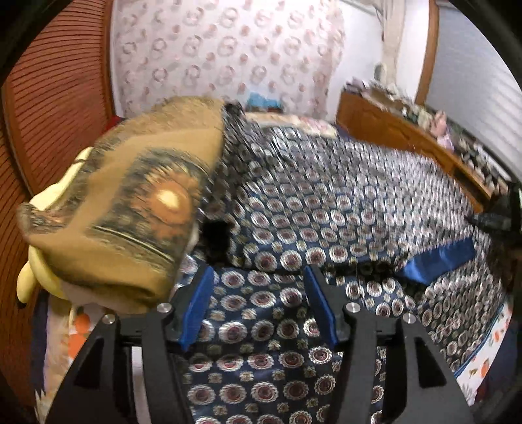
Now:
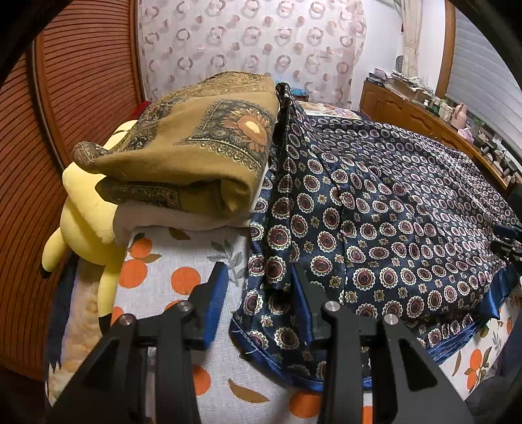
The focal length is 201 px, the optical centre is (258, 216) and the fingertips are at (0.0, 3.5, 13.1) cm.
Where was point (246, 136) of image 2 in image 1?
[155, 219]
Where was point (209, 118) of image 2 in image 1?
[123, 188]
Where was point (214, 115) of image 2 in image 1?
[128, 183]
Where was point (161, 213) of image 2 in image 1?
[92, 296]
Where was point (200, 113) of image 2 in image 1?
[120, 174]
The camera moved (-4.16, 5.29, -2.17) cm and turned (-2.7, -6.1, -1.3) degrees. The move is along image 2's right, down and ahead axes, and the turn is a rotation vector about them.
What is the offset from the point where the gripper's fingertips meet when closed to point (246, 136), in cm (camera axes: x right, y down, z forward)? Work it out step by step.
In image 1: (155, 219)
Lens distortion: small
With the camera's turn undone = (155, 219) rotated by (2.7, 6.1, 1.3) degrees = (181, 208)
Shift in y = 208 - 136 = 72 px
Pixels from centre = 208 - 216 = -8 px
Depth = (focal length · move down - pixels from centre · move ahead) / shift = (201 · 5.29 - (-8) · (-2.17)) / 72 = (1063.29 - 17.36) / 72 = 1045.93 / 72 = 14.5 cm
Right of the camera ≈ -0.9 cm
Down from the camera ≈ -6.1 cm
Offset = (right, down, depth) - fingertips = (-0.9, -6.1, 14.5) - (0.0, 3.5, 13.1) = (-0.9, -9.6, 1.4) cm
Is that point where the fingertips would close? no
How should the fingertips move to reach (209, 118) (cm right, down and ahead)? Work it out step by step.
In image 1: (123, 188)
Lens distortion: too large to triangulate
Estimated depth ≈ 14.9 cm
Right of the camera ≈ -4.1 cm
Down from the camera ≈ -8.1 cm
Offset = (right, down, depth) - fingertips = (-4.1, -8.1, 14.9) - (0.0, 3.5, 13.1) = (-4.1, -11.6, 1.8) cm
Is that point where the fingertips would close? no
